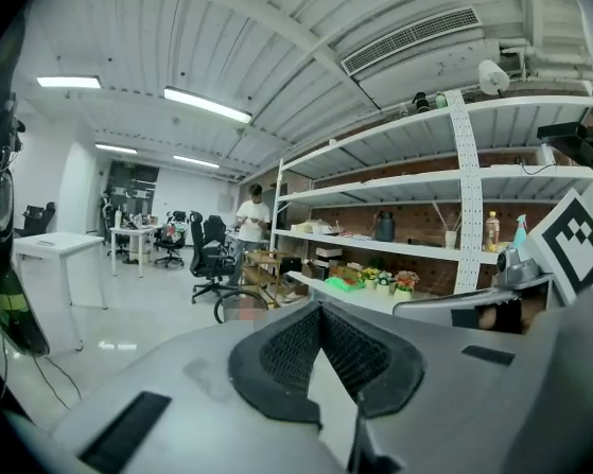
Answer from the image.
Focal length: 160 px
Seen from the camera, pixel (285, 163) lies at a depth of 3.3 m.
Seen from the camera, pixel (265, 80) lies at a depth of 1.5 m.
Seen from the camera, pixel (225, 300) lies at a depth of 1.3 m.
Seen from the camera, pixel (264, 181) lies at a depth of 4.2 m.
Seen from the camera, pixel (168, 238) lies at a depth of 3.1 m.
Seen from the camera, pixel (433, 133) lies at a depth of 0.8 m.
The distance of pixel (225, 300) from pixel (265, 126) is about 2.9 m.
Looking through the camera, pixel (265, 126) is about 2.6 m away.
